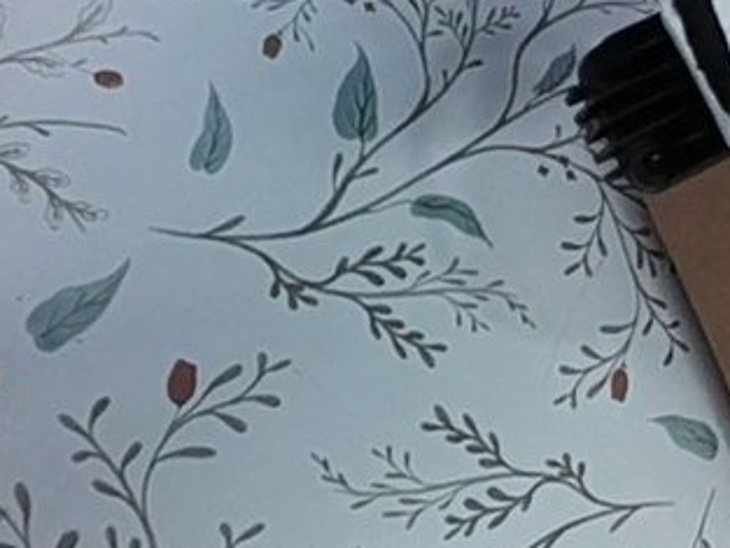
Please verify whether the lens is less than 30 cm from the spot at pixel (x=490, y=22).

yes

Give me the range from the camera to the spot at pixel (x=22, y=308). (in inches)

Somewhere near 7.4 in.

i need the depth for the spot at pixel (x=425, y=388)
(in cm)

It's roughly 21.9 cm from the lens.

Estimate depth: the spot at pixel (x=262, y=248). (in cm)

That's 21.3 cm.

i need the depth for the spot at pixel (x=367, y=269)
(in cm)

Maybe 22.2 cm.

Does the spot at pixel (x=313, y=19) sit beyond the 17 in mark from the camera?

no

